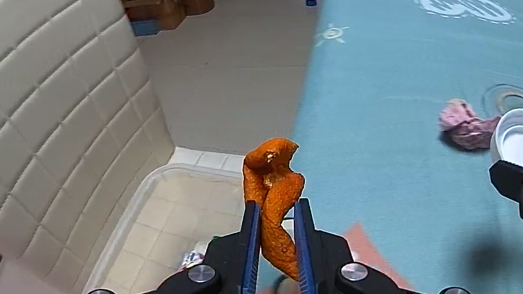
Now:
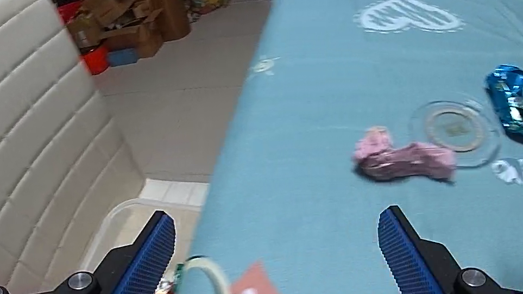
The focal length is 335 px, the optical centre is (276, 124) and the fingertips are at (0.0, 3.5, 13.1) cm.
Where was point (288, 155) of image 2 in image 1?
[372, 119]
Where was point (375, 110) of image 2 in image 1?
[448, 85]
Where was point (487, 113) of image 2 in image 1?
out of view
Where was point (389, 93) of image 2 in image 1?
[459, 72]
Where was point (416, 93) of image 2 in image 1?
[483, 75]
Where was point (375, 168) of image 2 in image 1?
[465, 136]
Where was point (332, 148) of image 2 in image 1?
[414, 116]
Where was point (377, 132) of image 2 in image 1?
[458, 104]
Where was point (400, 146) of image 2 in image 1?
[486, 118]
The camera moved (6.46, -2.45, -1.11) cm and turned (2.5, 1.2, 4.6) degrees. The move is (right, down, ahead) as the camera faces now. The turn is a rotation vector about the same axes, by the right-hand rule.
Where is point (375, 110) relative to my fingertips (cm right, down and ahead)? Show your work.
Same point in image 1: (448, 85)
Lens distortion: too large to triangulate
Depth ≈ 30.7 cm
Right of the camera ≈ 9.3 cm
Down from the camera ≈ -1.3 cm
From the fingertips = (right, down, depth) - fingertips = (9.3, -1.3, 30.7) - (0.0, 3.5, 13.1) = (9.3, -4.8, 17.6) cm
Between the fingers? no
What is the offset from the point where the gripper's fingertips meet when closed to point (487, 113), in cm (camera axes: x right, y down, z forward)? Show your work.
Same point in image 1: out of view, so can't triangulate
Depth ≈ 28.2 cm
Right of the camera ≈ 20.8 cm
Down from the camera ≈ -1.1 cm
From the fingertips = (right, down, depth) - fingertips = (20.8, -1.1, 28.2) - (0.0, 3.5, 13.1) = (20.8, -4.6, 15.1) cm
Between the fingers? no
